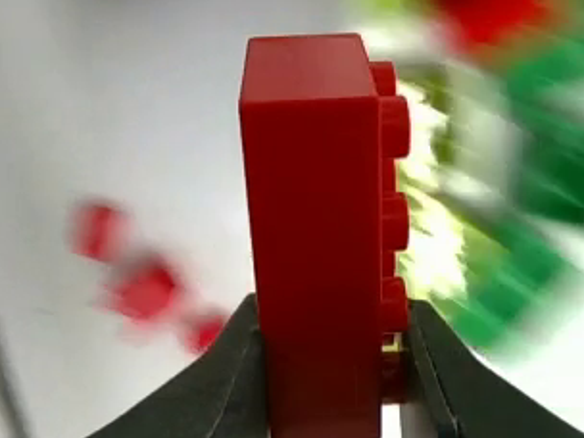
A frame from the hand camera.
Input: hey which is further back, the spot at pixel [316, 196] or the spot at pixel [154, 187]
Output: spot at pixel [154, 187]
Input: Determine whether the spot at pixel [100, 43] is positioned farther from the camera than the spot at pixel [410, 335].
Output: Yes
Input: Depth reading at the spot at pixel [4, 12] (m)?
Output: 0.229
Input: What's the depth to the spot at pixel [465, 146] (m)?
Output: 0.239
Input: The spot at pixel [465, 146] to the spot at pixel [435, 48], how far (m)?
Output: 0.033
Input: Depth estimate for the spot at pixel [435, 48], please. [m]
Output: 0.228
